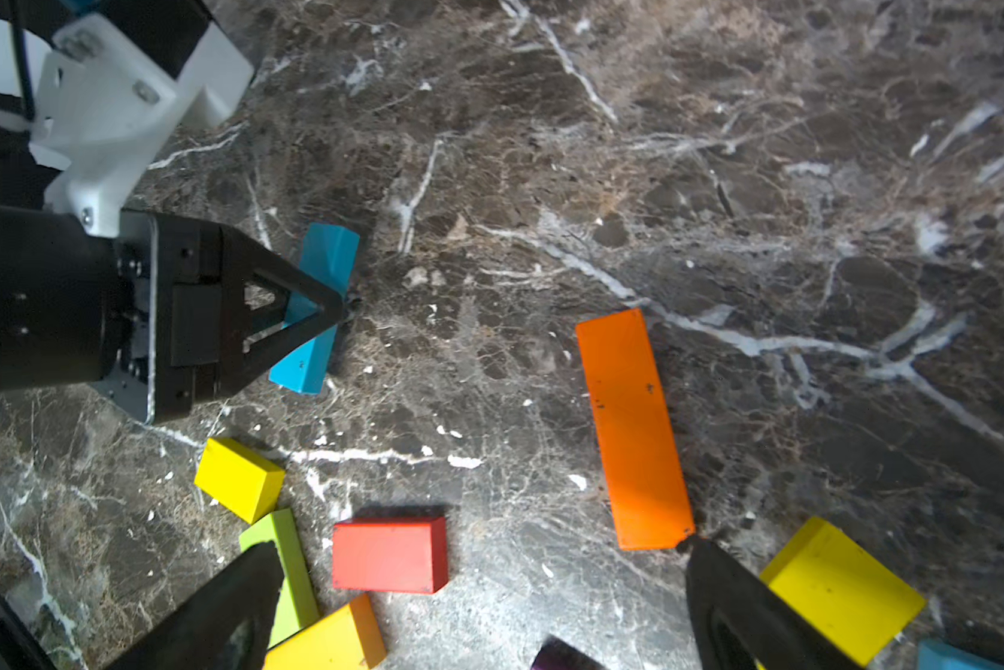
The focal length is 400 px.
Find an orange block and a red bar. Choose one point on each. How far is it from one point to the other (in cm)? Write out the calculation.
Orange block: pixel (627, 398), depth ≈ 16.9 cm
Red bar: pixel (387, 553), depth ≈ 19.9 cm
Offset in the image plane ≈ 13.1 cm
Depth offset = 19.9 - 16.9 = 3.0 cm
Total distance = √(offset in the image plane² + depth offset²) = √(13.1² + 3.0²) = 13.4 cm
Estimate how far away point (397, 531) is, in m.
0.199
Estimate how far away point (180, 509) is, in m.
0.287
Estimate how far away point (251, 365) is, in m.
0.172
